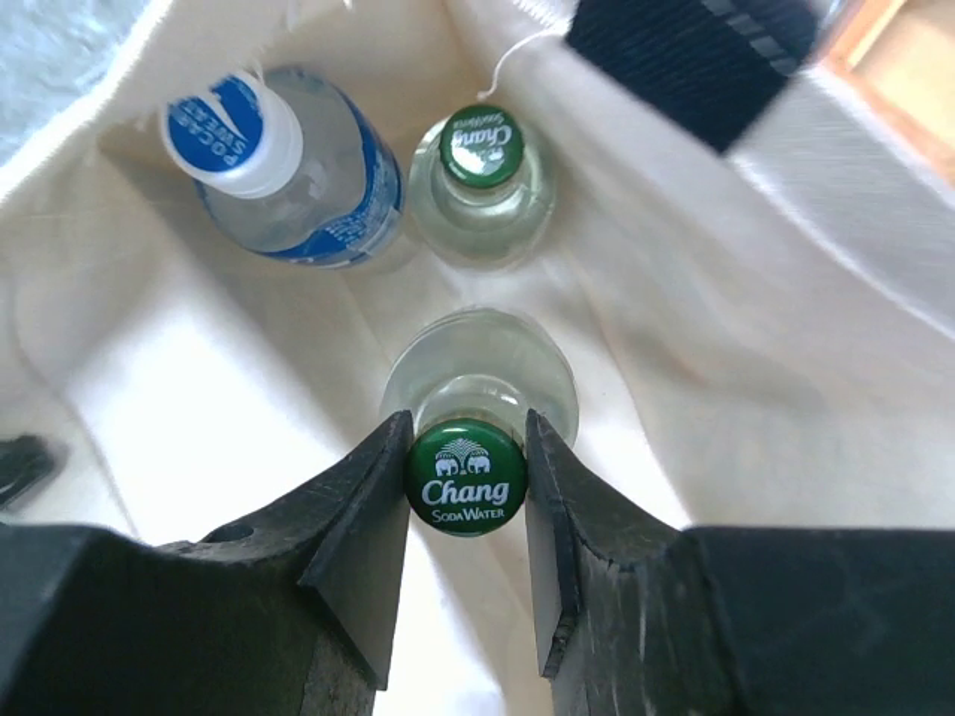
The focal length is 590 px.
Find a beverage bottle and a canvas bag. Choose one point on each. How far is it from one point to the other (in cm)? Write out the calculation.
Beverage bottle: at (296, 178), depth: about 17.1 cm
Canvas bag: at (748, 305), depth: about 17.4 cm
Difference across the image: about 13.9 cm
Depth difference = 17.4 - 17.1 = 0.3 cm
Total distance = sqrt(difference across the image^2 + depth difference^2) = sqrt(13.9^2 + 0.3^2) = 13.9 cm
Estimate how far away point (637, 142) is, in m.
0.136
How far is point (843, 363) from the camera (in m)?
0.166
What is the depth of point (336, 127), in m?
0.180
